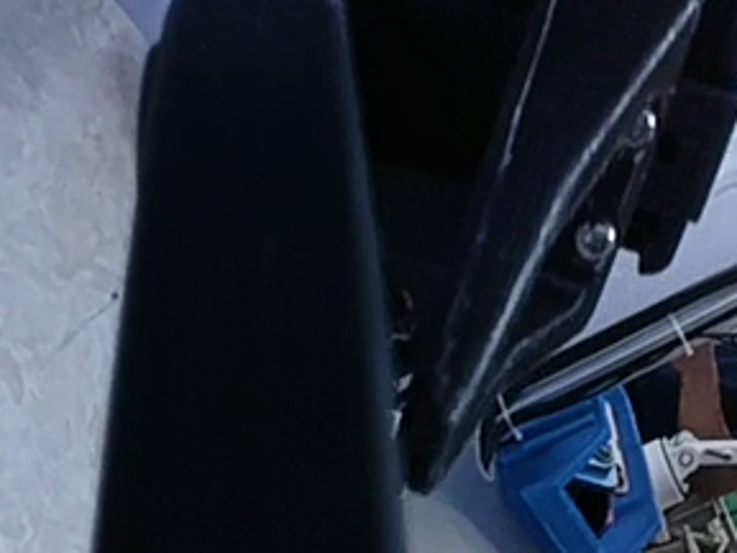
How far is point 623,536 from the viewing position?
2.746 ft

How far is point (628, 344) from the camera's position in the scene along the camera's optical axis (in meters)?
0.786

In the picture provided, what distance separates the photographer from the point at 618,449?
2.980ft

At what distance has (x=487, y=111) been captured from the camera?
0.136 meters

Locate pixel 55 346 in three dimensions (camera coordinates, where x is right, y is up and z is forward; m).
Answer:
(-0.130, -0.030, 0.361)

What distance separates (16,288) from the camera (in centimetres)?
35.6

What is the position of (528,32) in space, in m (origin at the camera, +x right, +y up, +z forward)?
(0.022, 0.033, 0.118)

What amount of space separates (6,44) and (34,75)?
2.3cm

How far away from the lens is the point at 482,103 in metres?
0.135

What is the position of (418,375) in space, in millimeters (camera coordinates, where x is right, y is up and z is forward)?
(6, -11, 103)

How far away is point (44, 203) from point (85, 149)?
66 mm

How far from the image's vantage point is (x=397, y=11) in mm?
134

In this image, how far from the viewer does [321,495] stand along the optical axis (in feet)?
0.175

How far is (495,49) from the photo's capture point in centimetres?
13.3

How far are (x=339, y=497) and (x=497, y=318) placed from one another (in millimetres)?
52
